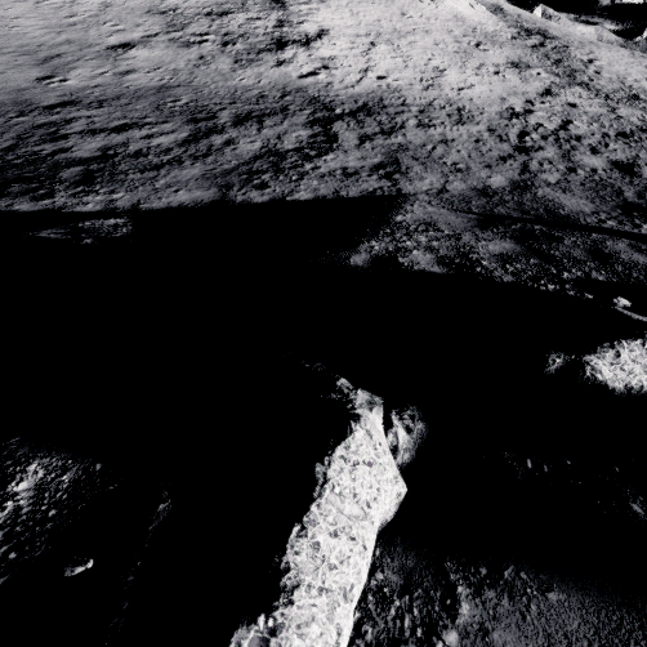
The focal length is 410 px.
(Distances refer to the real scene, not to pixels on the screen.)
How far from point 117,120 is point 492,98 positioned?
53.1 ft

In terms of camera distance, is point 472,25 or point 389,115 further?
point 472,25

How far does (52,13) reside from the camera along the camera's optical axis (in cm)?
1851

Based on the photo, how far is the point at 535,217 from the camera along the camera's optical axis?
27.5ft

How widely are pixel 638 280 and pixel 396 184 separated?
220 inches

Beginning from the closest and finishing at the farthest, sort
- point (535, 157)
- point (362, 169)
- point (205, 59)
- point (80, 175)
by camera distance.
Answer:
point (80, 175), point (362, 169), point (535, 157), point (205, 59)

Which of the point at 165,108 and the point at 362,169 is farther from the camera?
the point at 165,108

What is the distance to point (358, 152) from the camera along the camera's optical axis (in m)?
11.8

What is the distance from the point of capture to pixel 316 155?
11190mm

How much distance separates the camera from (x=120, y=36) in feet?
57.6

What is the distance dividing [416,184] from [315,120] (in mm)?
5433

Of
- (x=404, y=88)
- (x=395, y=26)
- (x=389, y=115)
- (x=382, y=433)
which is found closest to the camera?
(x=382, y=433)

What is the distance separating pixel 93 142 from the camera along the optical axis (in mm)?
10514

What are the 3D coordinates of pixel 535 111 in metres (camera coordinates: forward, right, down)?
(18.04, 9.26, -9.28)

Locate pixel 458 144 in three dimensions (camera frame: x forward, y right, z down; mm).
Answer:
(13142, 4284, -5697)

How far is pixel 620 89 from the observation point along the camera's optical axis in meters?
25.5

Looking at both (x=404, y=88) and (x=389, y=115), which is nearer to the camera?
(x=389, y=115)

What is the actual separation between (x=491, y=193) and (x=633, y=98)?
22423 millimetres

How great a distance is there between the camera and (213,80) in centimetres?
1568

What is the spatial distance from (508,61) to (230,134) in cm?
2353

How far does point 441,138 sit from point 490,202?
18.1 ft

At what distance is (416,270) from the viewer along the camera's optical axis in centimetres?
496

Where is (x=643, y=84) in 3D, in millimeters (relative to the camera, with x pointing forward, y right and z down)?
(27542, 21335, -15960)
